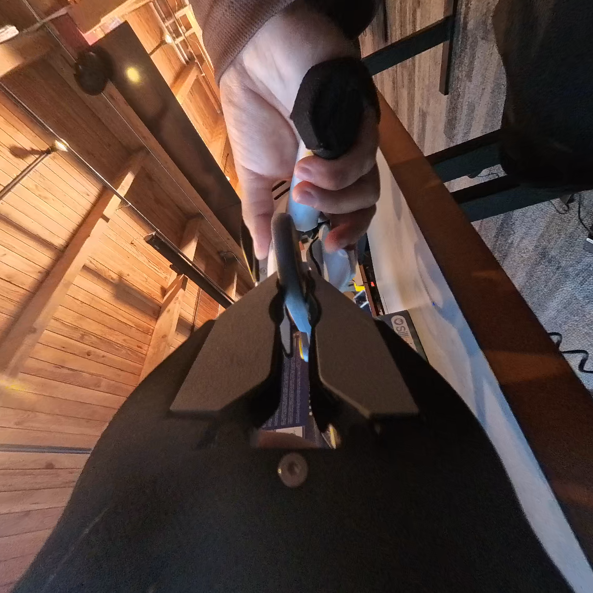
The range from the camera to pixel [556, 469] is 10.0 centimeters.
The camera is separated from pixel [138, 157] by 343.1 centimeters.
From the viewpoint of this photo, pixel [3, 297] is 200.4 centimeters away.
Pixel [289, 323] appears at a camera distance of 18.7 centimeters.
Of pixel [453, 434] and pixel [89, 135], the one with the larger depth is pixel [89, 135].
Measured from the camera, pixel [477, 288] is 15.0 centimeters away.
